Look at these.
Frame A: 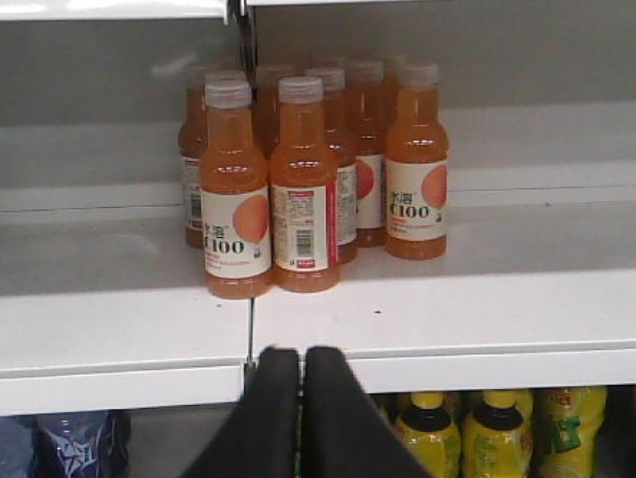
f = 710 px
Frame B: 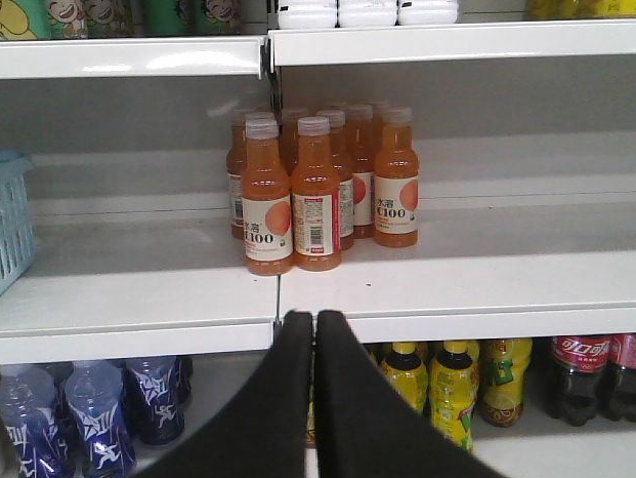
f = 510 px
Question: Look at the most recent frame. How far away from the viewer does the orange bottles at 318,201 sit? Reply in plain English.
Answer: About 63.1 cm.

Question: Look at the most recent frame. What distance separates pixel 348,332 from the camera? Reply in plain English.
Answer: 10.4 cm or so.

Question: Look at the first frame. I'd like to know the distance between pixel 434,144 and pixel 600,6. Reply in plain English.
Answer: Around 29.4 cm, point to point.

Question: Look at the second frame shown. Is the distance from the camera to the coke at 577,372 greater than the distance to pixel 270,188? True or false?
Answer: true

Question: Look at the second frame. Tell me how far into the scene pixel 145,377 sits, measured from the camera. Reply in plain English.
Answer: Approximately 73.9 cm.

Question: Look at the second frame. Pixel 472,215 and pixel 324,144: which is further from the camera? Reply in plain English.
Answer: Pixel 472,215 is the more distant one.

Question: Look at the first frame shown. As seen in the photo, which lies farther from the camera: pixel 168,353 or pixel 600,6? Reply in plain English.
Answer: Pixel 600,6 sits farther back.

